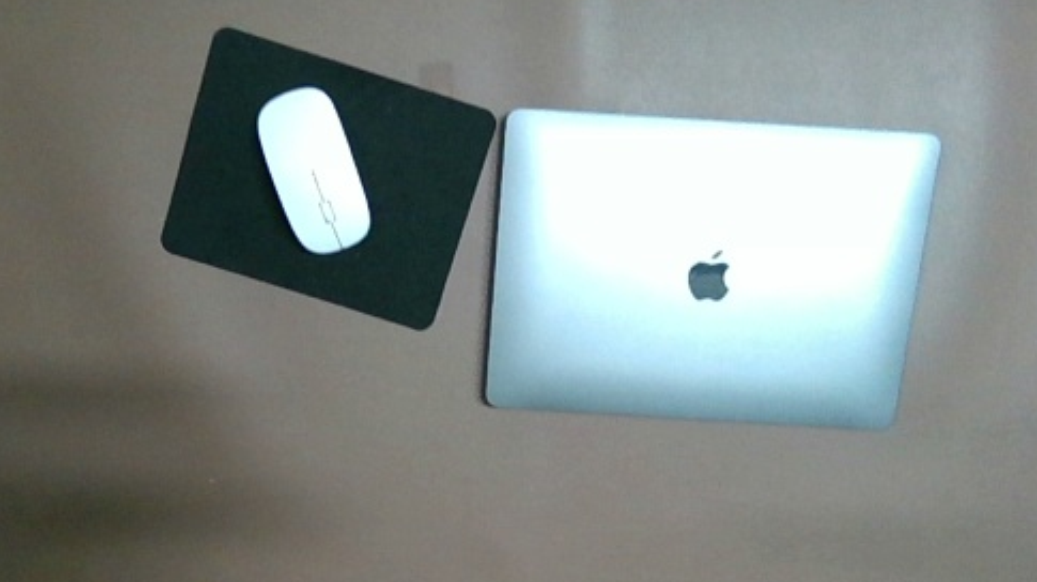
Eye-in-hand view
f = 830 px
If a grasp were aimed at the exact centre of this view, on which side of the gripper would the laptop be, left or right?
Right
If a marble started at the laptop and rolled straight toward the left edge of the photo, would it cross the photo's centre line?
Yes
